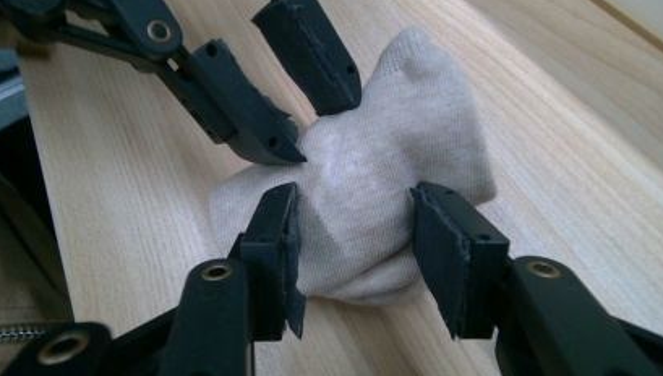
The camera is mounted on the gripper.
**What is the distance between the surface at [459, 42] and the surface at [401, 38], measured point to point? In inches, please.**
~2.6 inches

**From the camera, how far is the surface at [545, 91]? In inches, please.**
The surface at [545, 91] sits about 5.5 inches away.

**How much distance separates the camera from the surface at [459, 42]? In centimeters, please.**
15.4 centimeters.

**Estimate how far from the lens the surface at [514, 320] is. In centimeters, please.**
6.2 centimeters from the camera.

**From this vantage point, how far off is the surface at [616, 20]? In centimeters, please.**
I'd estimate 15.0 centimeters.

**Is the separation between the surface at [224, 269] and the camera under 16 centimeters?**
Yes.

